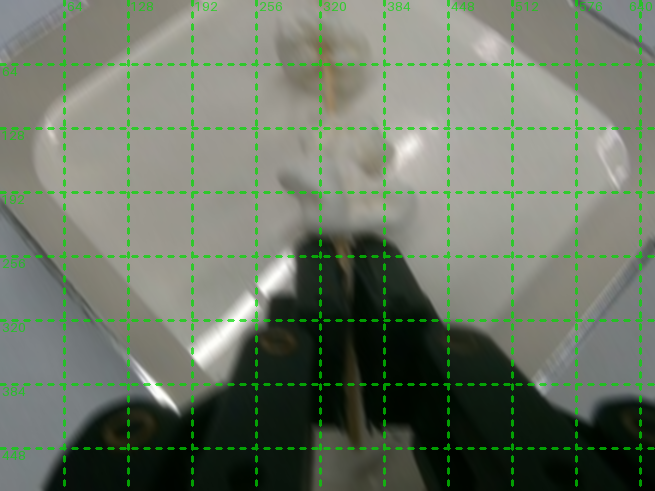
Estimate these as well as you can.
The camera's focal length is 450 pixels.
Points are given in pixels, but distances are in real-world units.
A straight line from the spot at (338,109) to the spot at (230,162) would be 3.6 cm long.
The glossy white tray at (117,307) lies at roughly 10.1 cm from the camera.
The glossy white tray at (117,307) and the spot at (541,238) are 11.1 cm apart.
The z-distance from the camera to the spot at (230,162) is 12.4 cm.
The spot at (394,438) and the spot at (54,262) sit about 8.6 cm from each other.
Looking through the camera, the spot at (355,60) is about 12.5 cm away.
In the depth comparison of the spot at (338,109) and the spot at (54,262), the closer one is the spot at (54,262).
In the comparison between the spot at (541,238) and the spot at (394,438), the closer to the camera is the spot at (394,438).
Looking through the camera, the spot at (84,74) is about 12.6 cm away.
